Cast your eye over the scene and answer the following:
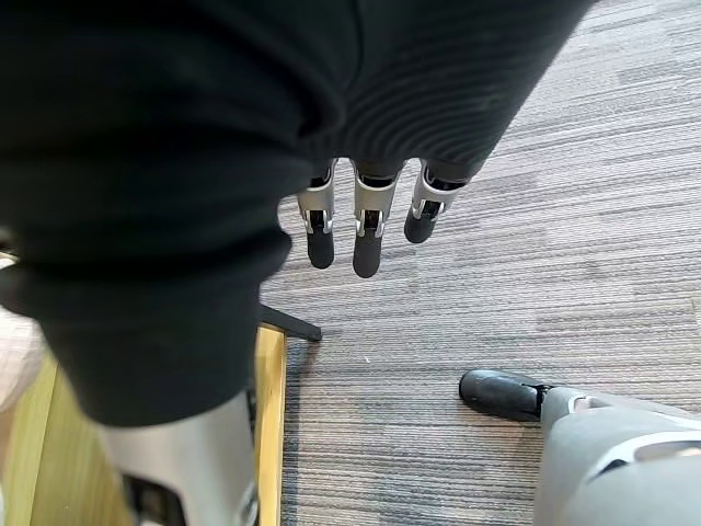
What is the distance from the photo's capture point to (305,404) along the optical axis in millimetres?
575

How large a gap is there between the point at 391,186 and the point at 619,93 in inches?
25.68

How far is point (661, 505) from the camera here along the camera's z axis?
94 millimetres

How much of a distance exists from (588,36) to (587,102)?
14.0 centimetres

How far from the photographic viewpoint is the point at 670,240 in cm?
47.2

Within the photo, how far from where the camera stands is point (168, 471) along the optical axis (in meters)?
0.05

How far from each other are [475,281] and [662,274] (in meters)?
0.25

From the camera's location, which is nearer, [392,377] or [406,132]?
[406,132]

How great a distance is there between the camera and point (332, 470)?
53.5 cm

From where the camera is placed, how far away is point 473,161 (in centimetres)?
9.4

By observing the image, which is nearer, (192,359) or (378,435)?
(192,359)

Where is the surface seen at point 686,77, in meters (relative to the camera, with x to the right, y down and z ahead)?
(0.553, -0.319, 0.514)

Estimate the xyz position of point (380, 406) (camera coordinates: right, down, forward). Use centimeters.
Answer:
(6.2, 21.2, 53.7)

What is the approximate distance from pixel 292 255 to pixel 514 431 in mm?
471

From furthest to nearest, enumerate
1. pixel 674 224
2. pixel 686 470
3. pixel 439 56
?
pixel 674 224, pixel 686 470, pixel 439 56

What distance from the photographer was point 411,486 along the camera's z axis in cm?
49.6

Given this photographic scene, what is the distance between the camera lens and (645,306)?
0.46 metres

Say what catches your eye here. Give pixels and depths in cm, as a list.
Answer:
- carpet (571, 219): 51.9 cm
